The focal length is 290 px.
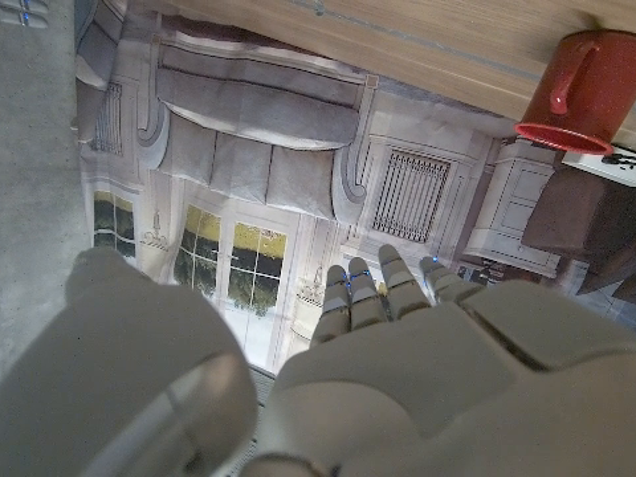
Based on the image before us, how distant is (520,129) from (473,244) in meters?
0.417

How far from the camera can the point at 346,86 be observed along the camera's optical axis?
70.7 cm

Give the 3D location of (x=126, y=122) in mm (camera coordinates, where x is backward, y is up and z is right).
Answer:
(-863, 304, -546)

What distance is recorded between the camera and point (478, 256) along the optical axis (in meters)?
0.701

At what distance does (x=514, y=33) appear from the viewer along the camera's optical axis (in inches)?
12.30

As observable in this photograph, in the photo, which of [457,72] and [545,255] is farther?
[545,255]

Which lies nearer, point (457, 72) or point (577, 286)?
point (457, 72)

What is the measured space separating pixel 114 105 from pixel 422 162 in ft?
2.820

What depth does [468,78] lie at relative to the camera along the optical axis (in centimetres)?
49.1

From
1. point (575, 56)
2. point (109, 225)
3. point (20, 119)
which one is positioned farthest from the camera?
point (109, 225)

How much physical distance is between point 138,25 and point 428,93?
0.764 metres

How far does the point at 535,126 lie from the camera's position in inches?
11.79

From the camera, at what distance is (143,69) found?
2.673 ft

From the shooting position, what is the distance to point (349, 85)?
70.5 cm

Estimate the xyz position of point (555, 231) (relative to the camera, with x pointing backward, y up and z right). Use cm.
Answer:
(-65.0, 1.4, 53.3)

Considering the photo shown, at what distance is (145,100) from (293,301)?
66.1 centimetres

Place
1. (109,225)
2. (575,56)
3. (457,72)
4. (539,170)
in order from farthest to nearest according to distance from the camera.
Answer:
(109,225)
(539,170)
(457,72)
(575,56)

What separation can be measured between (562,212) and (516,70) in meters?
0.397

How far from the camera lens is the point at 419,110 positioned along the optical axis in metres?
0.675

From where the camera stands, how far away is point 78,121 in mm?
870

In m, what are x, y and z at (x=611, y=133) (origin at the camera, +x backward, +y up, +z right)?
(-0.269, 0.089, 0.271)

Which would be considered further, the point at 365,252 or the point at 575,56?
the point at 365,252

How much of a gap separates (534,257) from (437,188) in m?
0.265
